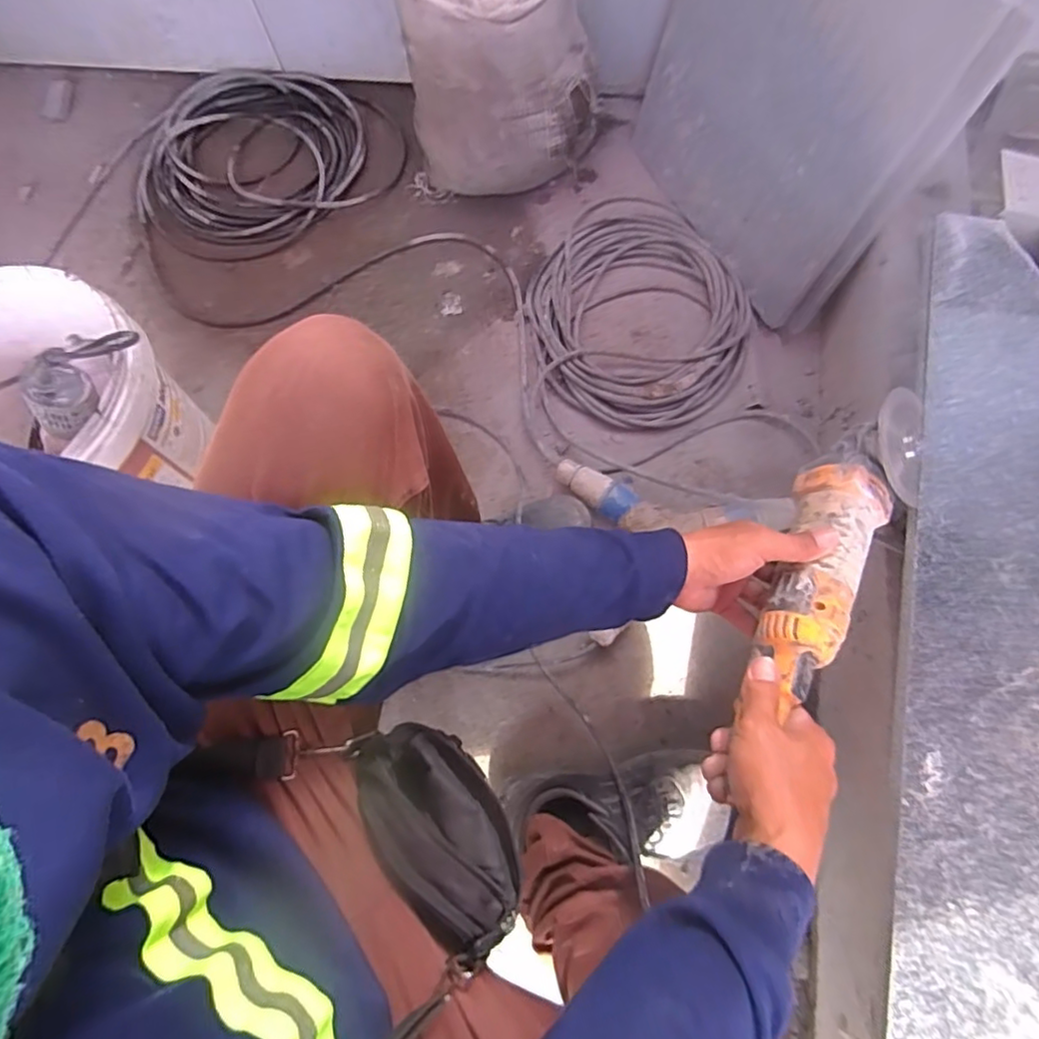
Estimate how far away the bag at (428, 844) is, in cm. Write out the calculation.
Opposite edges: (377, 733), (497, 944)
Physical span ≈ 17.0 cm
Span in the image = √((497 − 377)² + (944 − 733)²) = 243 px
Focal length ≈ 590 px
Depth = focal length × physical span / span in the image = 590 × 17.0 / 243 = 41.3 cm
